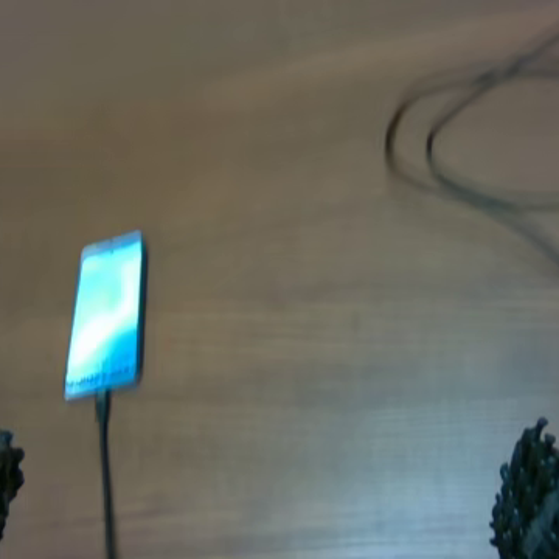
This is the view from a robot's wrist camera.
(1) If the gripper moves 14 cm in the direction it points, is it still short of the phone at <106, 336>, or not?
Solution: Yes
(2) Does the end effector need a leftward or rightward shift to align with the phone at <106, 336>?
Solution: Left
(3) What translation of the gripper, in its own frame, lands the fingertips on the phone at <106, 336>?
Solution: Left 15.1 cm, down 17.4 cm, forward 33.1 cm
